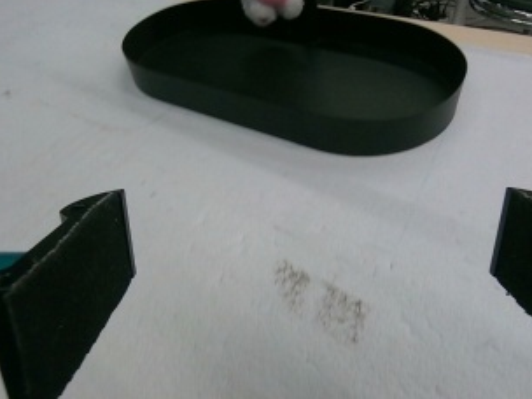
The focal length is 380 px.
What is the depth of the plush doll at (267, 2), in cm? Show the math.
Real size ≈ 4.9 cm
Opposite edges: (242, 2), (301, 2)
Size in pixels = 301 - 242 = 59 px
Depth = focal length * real size / size in pixels = 380 * 4.9 / 59 = 31.6 cm
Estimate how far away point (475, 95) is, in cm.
29.3
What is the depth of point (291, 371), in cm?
16.1
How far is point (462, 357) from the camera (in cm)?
16.0
